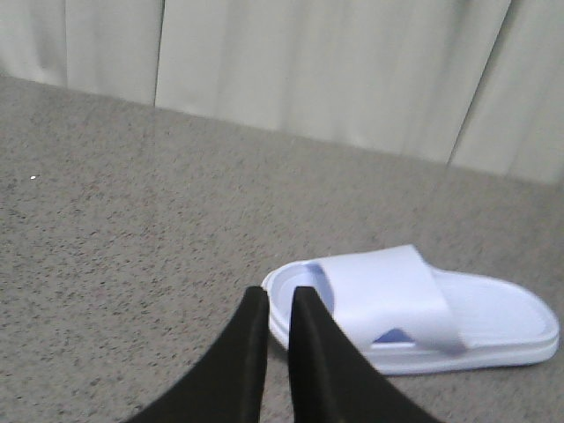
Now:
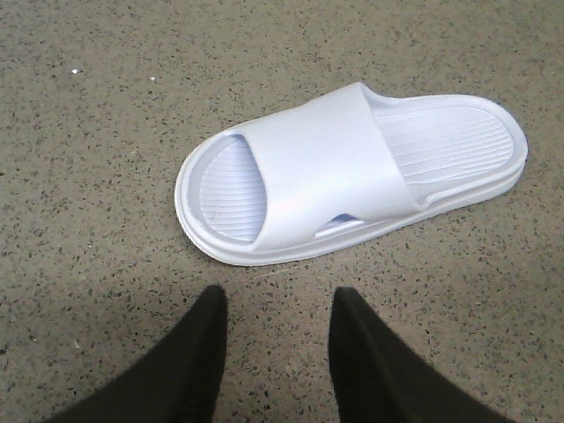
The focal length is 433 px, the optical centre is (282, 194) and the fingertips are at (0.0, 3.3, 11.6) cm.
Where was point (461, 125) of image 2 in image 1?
[497, 299]
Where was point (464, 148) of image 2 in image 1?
[501, 318]
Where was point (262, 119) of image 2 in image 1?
[334, 257]
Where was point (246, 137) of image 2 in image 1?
[320, 262]
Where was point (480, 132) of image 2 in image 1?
[515, 310]
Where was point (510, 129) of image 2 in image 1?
[540, 312]
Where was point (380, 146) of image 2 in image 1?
[430, 283]
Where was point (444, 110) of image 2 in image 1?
[482, 289]
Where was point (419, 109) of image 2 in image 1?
[459, 283]
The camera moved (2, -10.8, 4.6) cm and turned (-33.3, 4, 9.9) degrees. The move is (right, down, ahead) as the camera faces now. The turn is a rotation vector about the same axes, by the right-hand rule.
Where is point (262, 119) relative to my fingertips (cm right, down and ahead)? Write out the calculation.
Same point in image 1: (334, 257)
Lens distortion: small
Corrected for the turn = (334, 257) rotated by (33.3, -4, -9.9) degrees = (294, -15)
Shift in y = -15 - 119 = -134 px
Pixels from centre = -15 - 194 = -209 px
Depth = (focal length * move down - pixels from centre * move ahead) / shift = (433 * (-10.8) - (-209) * 4.6) / (-134) = (-4676.4 - (-961.4)) / (-134) = -3715 / (-134) = 27.7 cm
Right of the camera = (x - centre x) * depth / focal length = (262 - 282) * 27.7 / 433 = -1.3 cm
Down from the camera = (y - centre y) * depth / focal length = (119 - 194) * 27.7 / 433 = -4.8 cm
Offset = (right, down, depth) - fingertips = (-1.3, -4.8, 27.7) - (0.0, 3.3, 11.6) = (-1.3, -8.1, 16.1) cm
Would the fingertips close on that exact spot? no
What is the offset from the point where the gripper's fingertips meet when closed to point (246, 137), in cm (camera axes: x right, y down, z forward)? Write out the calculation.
Same point in image 1: (320, 262)
Lens distortion: small
Corrected for the turn = (320, 262) rotated by (33.3, -4, -9.9) degrees = (279, -6)
Shift in y = -6 - 137 = -143 px
Pixels from centre = -6 - 194 = -200 px
Depth = (focal length * move down - pixels from centre * move ahead) / shift = (433 * (-10.8) - (-200) * 4.6) / (-143) = (-4676.4 - (-920)) / (-143) = -3756.4 / (-143) = 26.3 cm
Right of the camera = (x - centre x) * depth / focal length = (246 - 282) * 26.3 / 433 = -2.2 cm
Down from the camera = (y - centre y) * depth / focal length = (137 - 194) * 26.3 / 433 = -3.5 cm
Offset = (right, down, depth) - fingertips = (-2.2, -3.5, 26.3) - (0.0, 3.3, 11.6) = (-2.2, -6.8, 14.7) cm
Would the fingertips close on that exact spot? no
